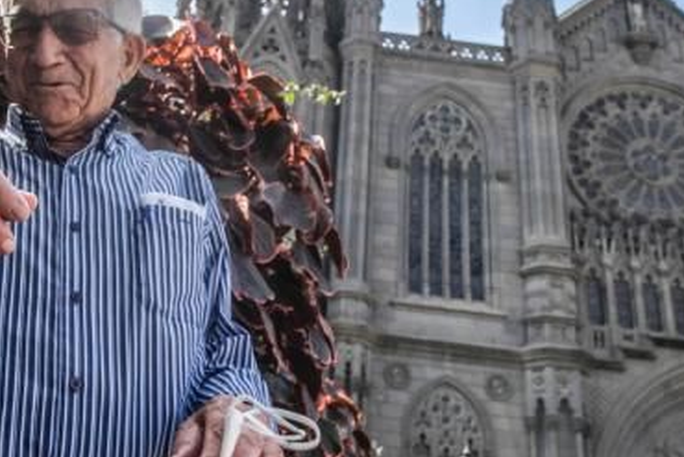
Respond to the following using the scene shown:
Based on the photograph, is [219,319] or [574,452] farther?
[574,452]

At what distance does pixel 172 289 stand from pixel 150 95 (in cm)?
96

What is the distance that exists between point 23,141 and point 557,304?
15967 mm

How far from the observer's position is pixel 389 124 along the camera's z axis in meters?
18.5

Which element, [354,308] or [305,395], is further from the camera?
[354,308]

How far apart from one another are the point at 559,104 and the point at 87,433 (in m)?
19.7

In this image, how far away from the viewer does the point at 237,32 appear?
764 inches

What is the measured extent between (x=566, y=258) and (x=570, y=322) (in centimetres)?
150

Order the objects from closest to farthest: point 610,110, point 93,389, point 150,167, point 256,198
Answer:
point 93,389
point 150,167
point 256,198
point 610,110

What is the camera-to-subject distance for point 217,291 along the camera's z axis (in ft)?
5.07

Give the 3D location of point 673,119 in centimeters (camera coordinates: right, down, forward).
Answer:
(822, -277, 2092)

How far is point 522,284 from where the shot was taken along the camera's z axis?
56.2 ft

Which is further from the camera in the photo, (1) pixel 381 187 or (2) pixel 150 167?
(1) pixel 381 187

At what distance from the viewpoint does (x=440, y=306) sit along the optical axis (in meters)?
16.5

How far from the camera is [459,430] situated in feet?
50.5

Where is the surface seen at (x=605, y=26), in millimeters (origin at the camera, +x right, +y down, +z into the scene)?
(6807, -5328, 21549)

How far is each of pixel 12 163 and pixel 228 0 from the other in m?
19.3

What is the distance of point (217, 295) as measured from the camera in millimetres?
1544

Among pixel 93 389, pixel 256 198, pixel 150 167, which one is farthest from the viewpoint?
pixel 256 198

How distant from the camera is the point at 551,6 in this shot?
2027cm

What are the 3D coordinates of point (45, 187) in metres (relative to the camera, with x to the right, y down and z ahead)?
(-0.53, -0.07, 1.32)

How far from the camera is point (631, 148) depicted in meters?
20.4

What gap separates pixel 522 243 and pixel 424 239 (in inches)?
81.8
